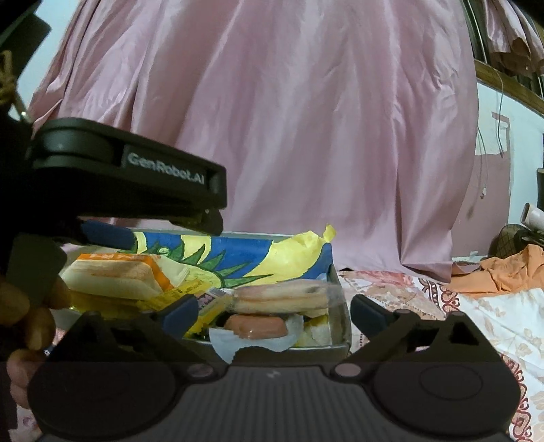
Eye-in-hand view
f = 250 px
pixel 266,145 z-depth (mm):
431
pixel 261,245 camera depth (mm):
377
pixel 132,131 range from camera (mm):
362
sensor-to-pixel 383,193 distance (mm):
510
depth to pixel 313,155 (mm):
450
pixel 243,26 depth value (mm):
416
